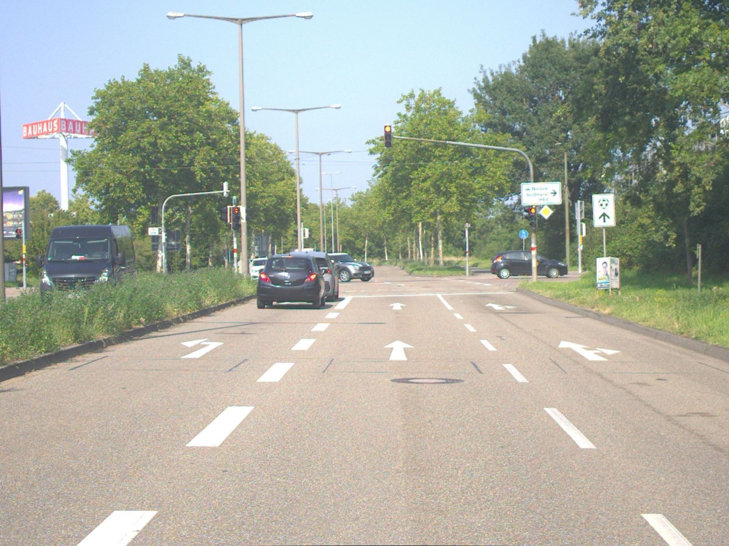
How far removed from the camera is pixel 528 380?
60.1ft

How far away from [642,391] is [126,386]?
18.4ft

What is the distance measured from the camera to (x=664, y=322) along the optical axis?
29.1 meters

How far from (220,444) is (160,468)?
4.20 feet

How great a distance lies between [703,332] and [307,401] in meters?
11.1

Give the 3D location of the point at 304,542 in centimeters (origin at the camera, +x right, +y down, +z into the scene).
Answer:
(-31, 139, 812)

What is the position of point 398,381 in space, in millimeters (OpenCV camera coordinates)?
(397, 1264, 18331)

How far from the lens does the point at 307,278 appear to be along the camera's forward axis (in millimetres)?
41106

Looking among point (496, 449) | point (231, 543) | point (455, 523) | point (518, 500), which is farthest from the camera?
point (496, 449)

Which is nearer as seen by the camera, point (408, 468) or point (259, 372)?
point (408, 468)

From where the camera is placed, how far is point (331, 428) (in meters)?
13.2

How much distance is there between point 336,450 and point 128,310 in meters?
13.8

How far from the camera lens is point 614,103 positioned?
4616cm

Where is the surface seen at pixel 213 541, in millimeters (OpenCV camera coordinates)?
(-791, 1405, 8217)

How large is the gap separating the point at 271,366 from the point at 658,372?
4942mm

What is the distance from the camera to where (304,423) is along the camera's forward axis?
44.9ft

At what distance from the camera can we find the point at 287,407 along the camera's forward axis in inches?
593

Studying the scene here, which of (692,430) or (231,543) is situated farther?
(692,430)

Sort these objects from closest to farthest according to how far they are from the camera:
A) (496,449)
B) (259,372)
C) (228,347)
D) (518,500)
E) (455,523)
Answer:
(455,523)
(518,500)
(496,449)
(259,372)
(228,347)

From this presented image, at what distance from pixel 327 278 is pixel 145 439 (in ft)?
95.0

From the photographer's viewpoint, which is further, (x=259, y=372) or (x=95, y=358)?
(x=95, y=358)

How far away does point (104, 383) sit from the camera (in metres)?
17.7

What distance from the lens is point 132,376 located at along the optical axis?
18.4 meters
